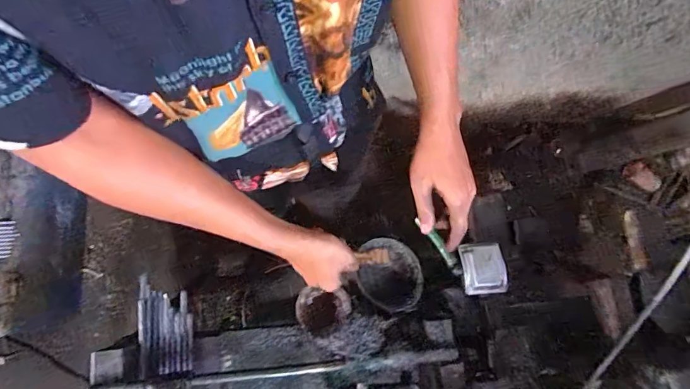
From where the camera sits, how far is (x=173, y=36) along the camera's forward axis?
251mm

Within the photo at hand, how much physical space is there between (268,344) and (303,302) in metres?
0.10

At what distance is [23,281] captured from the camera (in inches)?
37.86

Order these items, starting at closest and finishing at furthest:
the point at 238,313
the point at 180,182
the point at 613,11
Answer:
the point at 180,182
the point at 238,313
the point at 613,11

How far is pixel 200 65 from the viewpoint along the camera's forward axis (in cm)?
28.2

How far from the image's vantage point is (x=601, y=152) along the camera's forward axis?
136.6 cm

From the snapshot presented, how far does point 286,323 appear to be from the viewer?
71.1 centimetres

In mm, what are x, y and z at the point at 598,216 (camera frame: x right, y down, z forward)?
(867, 74, 1408)

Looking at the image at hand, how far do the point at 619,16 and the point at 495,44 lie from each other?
257 millimetres

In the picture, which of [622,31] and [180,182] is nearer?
[180,182]

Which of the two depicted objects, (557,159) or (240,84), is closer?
(240,84)

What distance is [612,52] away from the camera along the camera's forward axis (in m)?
1.03

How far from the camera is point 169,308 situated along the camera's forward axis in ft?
2.15

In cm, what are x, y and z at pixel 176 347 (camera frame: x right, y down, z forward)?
(-26.1, 23.6, 63.7)

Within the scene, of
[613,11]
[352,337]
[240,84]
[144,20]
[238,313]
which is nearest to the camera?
[144,20]

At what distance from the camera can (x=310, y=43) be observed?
32.6 cm

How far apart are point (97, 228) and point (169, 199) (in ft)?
3.66

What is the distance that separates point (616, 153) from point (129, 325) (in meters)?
1.64

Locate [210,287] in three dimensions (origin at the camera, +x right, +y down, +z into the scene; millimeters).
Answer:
(-228, 157, 698)

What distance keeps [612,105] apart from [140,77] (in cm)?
147.5

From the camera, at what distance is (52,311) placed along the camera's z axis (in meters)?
1.19

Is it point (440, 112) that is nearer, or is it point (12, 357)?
point (440, 112)

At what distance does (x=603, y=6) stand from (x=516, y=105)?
21.03 inches
